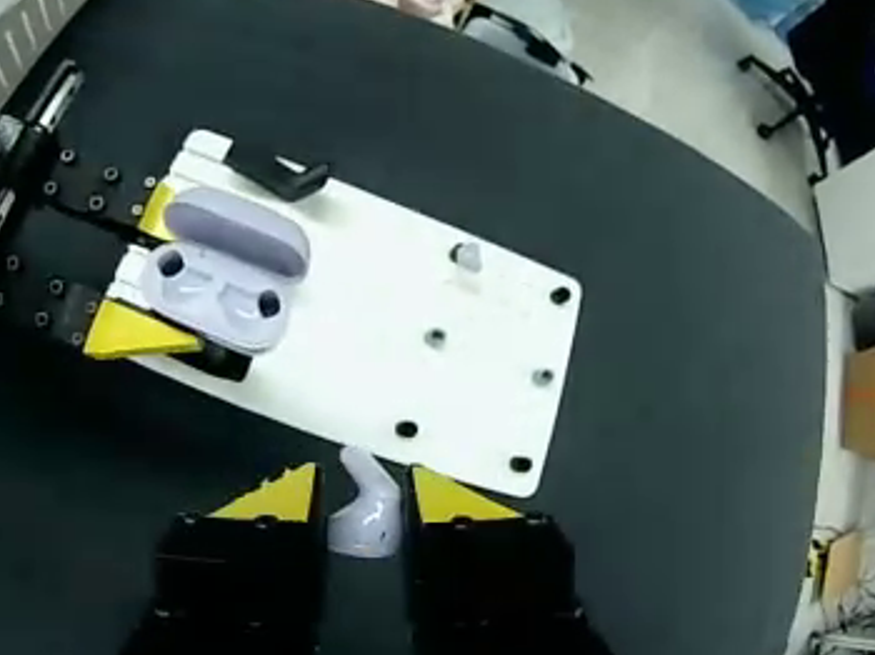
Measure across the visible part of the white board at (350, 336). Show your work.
True size ≈ 15.7 cm
Opposite edges: (314, 432), (400, 208)
Size in pixels = sqrt((400 - 314)^2 + (432 - 208)^2) = 240 px
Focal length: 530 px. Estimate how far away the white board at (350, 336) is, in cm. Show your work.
Distance from the camera = focal length * true size / size in pixels = 530 * 15.7 / 240 = 34.7 cm
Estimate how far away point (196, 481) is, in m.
0.285
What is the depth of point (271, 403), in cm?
30.0
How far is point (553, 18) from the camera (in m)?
1.533
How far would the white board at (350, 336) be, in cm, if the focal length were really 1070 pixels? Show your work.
Distance from the camera = focal length * true size / size in pixels = 1070 * 15.7 / 240 = 70.0 cm
